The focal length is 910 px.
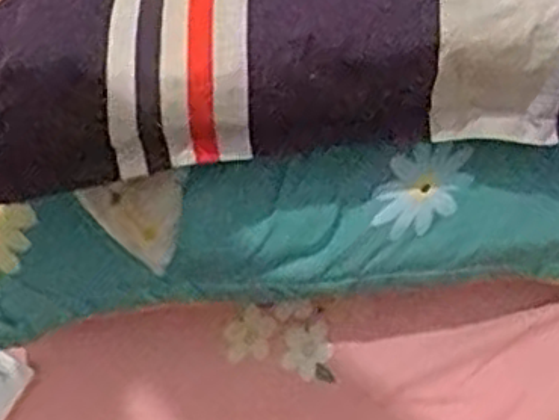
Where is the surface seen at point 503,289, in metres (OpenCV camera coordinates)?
(0.193, 0.068, 0.775)

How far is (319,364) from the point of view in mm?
806

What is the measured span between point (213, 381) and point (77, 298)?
144 millimetres

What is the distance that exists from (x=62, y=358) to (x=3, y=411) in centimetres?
6.3

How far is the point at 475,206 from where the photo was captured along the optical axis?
0.74m

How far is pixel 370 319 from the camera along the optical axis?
796 millimetres

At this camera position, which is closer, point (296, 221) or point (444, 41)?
point (444, 41)

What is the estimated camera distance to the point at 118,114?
0.65 metres

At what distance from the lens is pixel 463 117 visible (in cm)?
68.1

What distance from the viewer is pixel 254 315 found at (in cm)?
82.1

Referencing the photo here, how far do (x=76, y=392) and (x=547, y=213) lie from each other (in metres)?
0.43

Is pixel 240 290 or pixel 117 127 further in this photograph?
pixel 240 290

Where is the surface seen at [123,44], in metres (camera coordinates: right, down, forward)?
(-0.108, -0.115, 0.639)

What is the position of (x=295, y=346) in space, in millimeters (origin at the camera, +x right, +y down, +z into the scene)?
(15, 120, 812)

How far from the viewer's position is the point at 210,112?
64.8 cm

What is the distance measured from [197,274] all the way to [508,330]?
0.894 ft

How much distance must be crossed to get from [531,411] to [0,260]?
461mm

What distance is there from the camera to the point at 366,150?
701 mm

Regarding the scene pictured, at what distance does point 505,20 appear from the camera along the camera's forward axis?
634mm

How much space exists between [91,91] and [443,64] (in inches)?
9.78

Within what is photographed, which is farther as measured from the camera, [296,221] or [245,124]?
[296,221]
